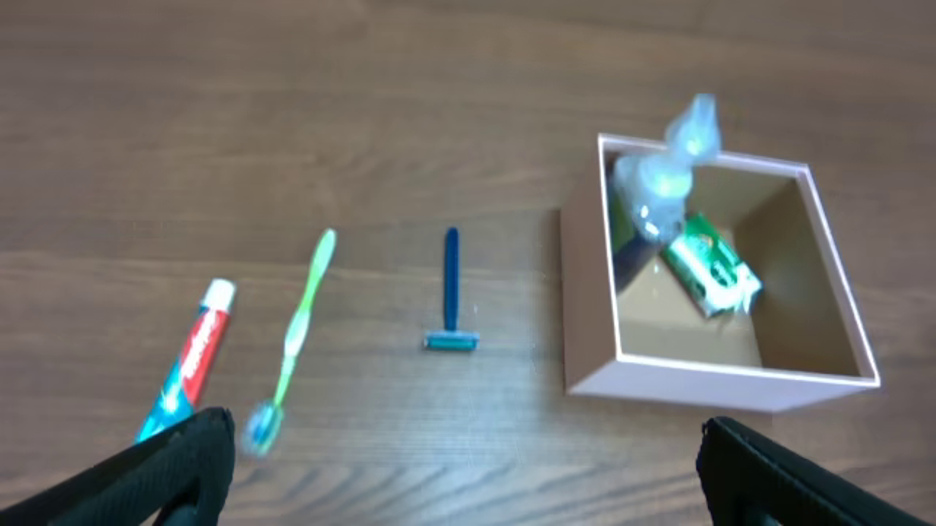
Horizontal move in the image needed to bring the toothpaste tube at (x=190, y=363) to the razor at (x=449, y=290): right.
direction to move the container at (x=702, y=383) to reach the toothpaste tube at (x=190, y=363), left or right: left
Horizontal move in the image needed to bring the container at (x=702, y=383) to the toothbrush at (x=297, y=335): left.
